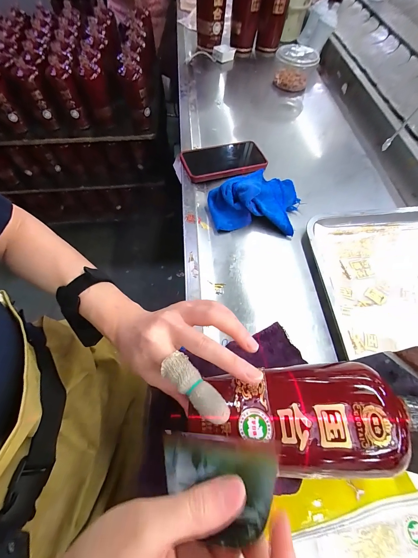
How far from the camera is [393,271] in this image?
38.2 cm

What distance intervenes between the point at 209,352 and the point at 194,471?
8.3 centimetres

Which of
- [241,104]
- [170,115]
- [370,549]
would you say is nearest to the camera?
[370,549]

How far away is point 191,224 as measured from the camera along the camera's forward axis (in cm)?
41.3

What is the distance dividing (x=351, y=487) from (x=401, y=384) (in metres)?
0.134

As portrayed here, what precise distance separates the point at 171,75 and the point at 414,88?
1.123 meters

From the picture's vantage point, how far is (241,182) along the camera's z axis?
0.393m

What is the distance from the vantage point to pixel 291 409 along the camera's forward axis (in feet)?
0.595

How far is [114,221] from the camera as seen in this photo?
1.209 meters

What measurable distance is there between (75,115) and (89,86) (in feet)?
0.371

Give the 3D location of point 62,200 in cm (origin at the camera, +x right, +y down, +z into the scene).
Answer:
(-74.0, -39.8, 120.6)

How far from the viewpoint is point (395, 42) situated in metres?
0.796

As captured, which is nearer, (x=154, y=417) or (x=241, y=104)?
(x=154, y=417)

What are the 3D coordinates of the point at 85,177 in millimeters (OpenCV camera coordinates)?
(-511, -418, 986)

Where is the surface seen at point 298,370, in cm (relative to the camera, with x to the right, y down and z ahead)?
(8.0, 8.2, 21.5)

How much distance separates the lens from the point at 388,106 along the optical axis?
0.622 metres

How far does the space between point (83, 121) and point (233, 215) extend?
79.2 centimetres

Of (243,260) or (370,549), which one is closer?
(370,549)

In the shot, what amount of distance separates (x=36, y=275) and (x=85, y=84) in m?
0.734

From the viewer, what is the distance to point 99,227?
1243mm

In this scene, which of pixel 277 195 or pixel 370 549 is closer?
pixel 370 549

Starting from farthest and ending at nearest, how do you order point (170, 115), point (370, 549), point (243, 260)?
point (170, 115) → point (243, 260) → point (370, 549)

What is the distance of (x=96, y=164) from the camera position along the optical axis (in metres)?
0.951
